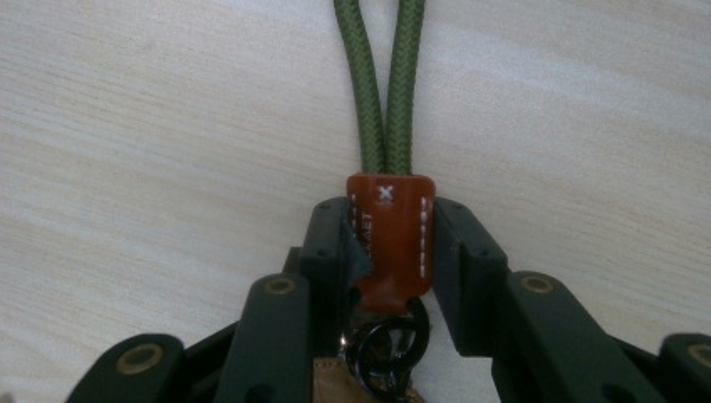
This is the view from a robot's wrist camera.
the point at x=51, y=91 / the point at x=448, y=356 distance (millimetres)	157
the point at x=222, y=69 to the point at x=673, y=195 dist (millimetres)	143
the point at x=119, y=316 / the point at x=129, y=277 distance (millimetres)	15
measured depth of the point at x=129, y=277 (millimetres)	125
